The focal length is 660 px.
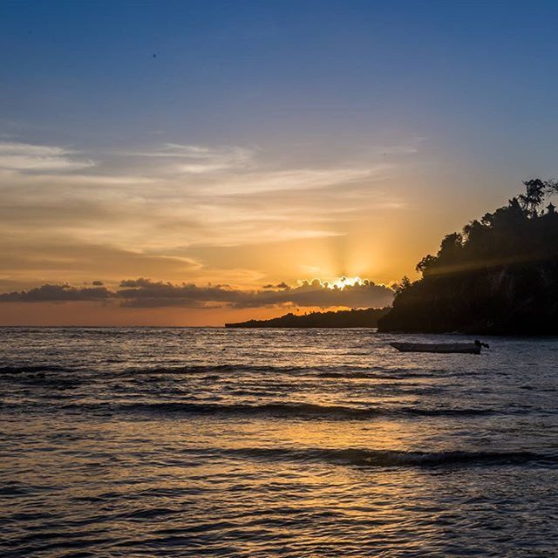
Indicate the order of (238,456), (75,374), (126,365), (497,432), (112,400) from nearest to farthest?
(238,456) → (497,432) → (112,400) → (75,374) → (126,365)

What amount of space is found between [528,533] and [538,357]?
220 feet

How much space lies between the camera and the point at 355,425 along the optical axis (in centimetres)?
2572

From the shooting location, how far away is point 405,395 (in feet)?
123

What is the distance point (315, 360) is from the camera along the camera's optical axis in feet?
254

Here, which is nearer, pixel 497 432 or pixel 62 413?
pixel 497 432

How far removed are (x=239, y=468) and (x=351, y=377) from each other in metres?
35.1

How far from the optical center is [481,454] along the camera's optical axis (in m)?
19.3

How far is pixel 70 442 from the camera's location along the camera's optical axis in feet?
68.4

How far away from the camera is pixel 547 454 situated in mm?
19000

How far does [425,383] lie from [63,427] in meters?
28.9

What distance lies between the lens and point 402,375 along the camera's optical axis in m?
54.0

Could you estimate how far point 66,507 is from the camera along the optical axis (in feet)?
43.7

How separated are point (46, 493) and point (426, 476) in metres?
9.05

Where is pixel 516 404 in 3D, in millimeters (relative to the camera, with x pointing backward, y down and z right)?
(-32344, 6108, 11600)

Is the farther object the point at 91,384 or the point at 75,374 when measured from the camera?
the point at 75,374

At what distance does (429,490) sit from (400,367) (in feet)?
161

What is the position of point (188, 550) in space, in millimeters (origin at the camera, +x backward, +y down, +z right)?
(-10906, 4471, -1486)

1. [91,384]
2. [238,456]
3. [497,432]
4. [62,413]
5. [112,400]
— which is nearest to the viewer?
[238,456]

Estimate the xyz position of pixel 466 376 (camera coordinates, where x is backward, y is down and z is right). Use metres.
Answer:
(-51.94, 7.62, 14.66)

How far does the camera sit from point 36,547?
10.9 meters

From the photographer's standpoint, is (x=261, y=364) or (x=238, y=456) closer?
(x=238, y=456)

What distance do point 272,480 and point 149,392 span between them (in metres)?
24.2
